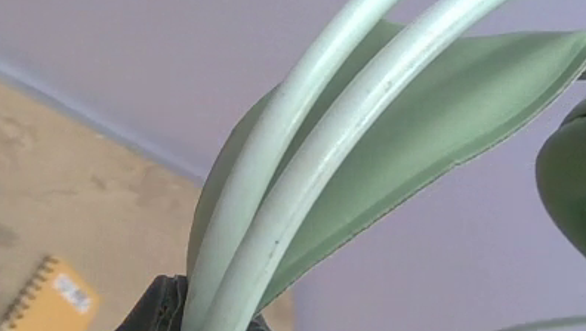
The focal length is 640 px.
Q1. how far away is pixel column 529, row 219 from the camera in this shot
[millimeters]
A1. 891mm.

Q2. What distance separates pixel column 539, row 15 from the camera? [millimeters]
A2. 725mm.

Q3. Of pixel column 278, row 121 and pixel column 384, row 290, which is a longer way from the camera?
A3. Pixel column 384, row 290.

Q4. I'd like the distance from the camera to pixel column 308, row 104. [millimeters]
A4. 98mm.

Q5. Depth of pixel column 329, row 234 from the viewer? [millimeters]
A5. 102mm.

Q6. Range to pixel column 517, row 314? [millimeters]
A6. 848mm.

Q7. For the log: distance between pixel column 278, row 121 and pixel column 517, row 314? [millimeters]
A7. 832mm.

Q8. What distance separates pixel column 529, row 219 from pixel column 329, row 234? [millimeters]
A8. 851mm.

